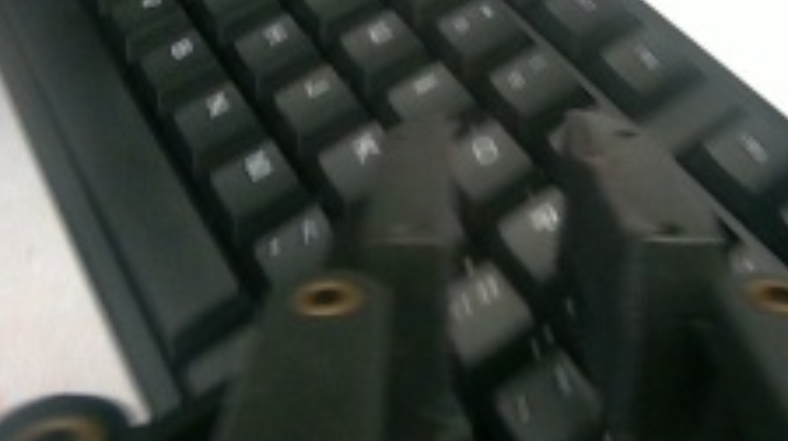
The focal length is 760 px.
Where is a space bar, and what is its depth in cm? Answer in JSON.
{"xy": [166, 246], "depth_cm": 14.2}
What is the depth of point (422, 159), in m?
0.094
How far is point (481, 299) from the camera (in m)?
0.129
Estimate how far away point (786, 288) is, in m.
0.071
